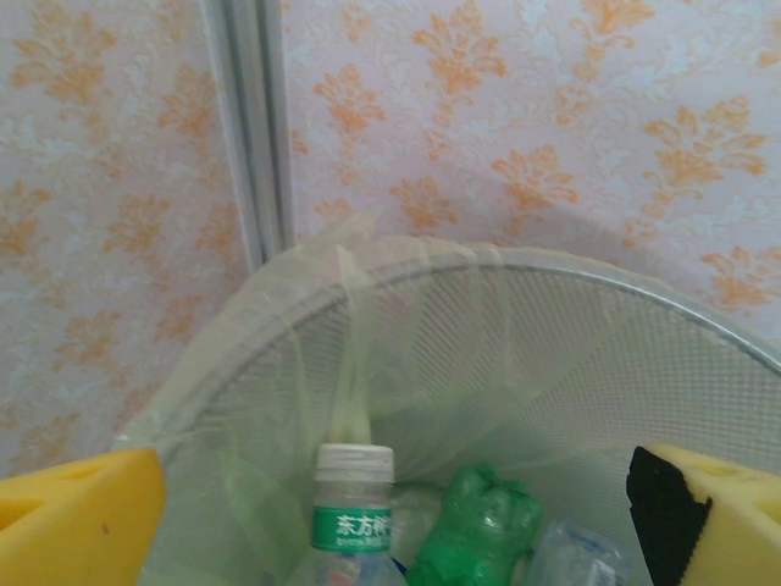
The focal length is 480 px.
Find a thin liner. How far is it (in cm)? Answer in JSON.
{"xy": [349, 354], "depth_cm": 19.4}
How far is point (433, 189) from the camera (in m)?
0.366
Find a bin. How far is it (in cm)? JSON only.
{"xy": [550, 318], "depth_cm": 20.7}
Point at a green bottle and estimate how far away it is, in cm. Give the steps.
Location: (478, 519)
Opposite edges: (436, 520), (521, 557)
Apparent size = √((521 − 436)² + (557 − 520)²) = 93 px
Physical size ≈ 5.5 cm
Depth = focal length × physical size / apparent size = 480 × 5.5 / 93 = 28.4 cm
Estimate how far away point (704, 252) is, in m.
0.290
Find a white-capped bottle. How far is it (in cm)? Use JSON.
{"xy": [354, 513], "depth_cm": 22.3}
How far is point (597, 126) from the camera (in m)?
0.271
